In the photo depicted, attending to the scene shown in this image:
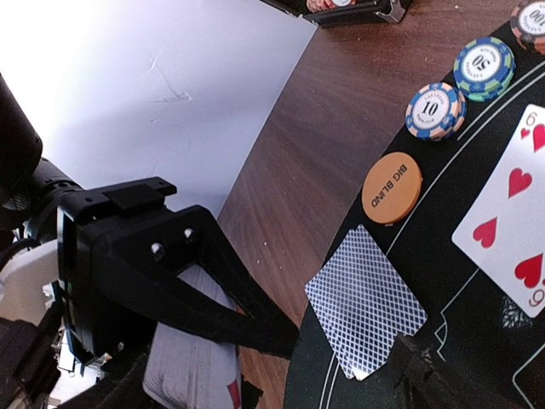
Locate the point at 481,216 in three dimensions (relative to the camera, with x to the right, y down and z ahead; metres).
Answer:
(0.101, 0.007, 0.118)

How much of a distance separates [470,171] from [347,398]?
0.501 feet

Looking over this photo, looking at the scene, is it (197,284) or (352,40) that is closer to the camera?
(197,284)

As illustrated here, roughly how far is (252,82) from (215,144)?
13.1 centimetres

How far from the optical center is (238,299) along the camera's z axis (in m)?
0.117

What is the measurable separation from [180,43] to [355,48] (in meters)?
0.289

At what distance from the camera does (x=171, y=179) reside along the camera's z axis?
0.531 metres

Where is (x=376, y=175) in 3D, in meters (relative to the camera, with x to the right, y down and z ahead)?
(0.069, -0.018, 0.191)

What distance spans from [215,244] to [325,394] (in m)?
0.132

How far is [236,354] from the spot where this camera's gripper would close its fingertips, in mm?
18

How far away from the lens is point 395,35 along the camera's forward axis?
0.222 meters

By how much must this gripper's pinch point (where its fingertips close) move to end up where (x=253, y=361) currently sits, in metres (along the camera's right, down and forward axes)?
(-0.025, 0.106, 0.169)

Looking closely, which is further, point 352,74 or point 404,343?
point 352,74

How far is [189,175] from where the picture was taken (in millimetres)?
536

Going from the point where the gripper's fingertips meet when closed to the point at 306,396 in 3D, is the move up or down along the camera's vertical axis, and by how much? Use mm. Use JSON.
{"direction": "down", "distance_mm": 87}

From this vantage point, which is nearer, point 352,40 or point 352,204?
point 352,204

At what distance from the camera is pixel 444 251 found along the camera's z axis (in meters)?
0.132

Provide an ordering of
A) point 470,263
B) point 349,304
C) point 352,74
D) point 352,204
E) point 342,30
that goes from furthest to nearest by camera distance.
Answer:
point 342,30
point 352,74
point 352,204
point 349,304
point 470,263

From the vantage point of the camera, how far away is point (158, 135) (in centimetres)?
48.3

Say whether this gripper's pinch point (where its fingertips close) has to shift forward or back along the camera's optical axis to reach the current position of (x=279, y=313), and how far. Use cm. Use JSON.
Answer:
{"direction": "forward", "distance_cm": 2.0}

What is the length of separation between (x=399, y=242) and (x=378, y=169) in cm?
5.5

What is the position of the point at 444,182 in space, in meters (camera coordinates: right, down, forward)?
(0.095, -0.011, 0.145)

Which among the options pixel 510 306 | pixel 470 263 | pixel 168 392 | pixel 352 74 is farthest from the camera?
pixel 352 74

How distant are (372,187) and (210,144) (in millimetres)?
382

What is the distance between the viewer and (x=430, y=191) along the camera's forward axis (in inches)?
5.99

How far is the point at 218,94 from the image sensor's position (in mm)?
465

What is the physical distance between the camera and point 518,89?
11.0 cm
